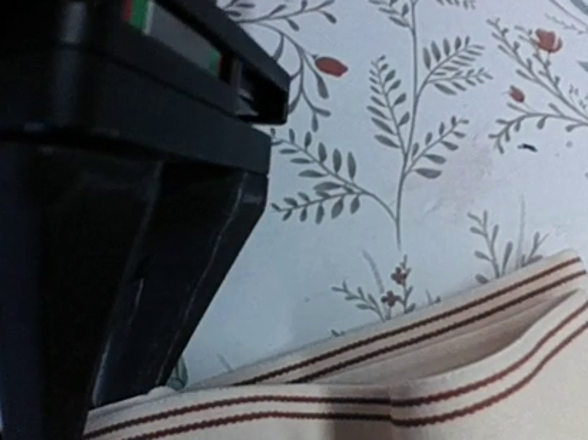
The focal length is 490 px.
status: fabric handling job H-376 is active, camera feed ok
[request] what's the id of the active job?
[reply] the active job is H-376.
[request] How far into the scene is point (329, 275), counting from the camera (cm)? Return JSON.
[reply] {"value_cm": 12.2}
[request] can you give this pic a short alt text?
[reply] black gripper by striped cloth on a floral surface
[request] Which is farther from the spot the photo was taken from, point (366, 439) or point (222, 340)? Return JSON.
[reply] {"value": "point (222, 340)"}
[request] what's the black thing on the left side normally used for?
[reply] it looks like a robot gripper, which is used for grabbing and moving things.
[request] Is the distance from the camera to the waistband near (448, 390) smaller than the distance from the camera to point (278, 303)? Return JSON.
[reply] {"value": true}
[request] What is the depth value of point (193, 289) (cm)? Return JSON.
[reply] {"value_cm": 9.0}
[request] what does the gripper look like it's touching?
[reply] the striped edge of some cream fabric
